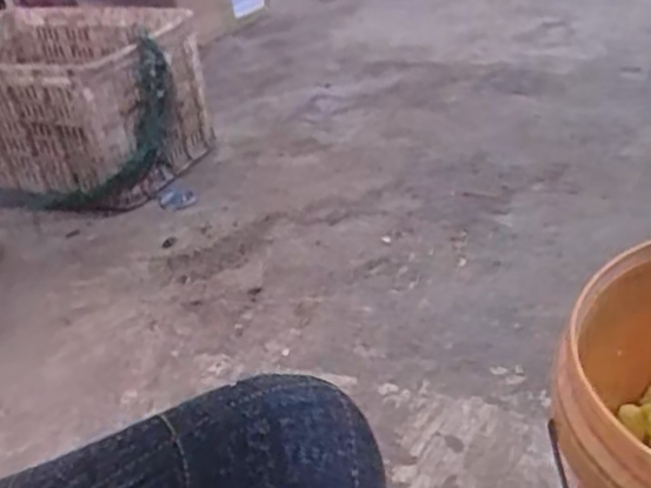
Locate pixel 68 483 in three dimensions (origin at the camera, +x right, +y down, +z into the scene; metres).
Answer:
(-0.109, 0.102, 0.339)

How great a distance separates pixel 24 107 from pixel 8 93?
0.035 metres

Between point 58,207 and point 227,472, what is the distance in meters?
1.378

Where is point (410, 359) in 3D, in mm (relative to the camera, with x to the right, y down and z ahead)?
(119, 161, 1103)

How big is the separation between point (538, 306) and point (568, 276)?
0.103m

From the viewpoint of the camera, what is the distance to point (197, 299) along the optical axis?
125.5cm

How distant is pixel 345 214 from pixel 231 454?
1145mm

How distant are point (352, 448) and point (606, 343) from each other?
14.94 inches

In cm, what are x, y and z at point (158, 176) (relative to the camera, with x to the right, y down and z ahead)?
(-32.2, -12.8, 157.1)

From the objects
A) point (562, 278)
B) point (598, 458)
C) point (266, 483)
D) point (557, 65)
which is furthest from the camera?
point (557, 65)

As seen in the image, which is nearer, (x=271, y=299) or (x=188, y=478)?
(x=188, y=478)

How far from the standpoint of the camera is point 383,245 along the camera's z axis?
52.77 inches

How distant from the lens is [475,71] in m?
2.009

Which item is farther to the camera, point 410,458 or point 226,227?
point 226,227

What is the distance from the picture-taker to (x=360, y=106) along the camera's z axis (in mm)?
1811

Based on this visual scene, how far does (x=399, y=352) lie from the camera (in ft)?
3.683

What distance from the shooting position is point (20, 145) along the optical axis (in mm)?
1571

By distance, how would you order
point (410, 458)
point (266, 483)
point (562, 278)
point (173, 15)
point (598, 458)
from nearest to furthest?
point (266, 483), point (598, 458), point (410, 458), point (562, 278), point (173, 15)

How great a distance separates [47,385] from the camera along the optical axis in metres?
1.134

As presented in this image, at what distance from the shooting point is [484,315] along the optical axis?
1131mm

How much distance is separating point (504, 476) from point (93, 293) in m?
0.722

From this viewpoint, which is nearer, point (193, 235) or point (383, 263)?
point (383, 263)

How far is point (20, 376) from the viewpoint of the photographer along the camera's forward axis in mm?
1161
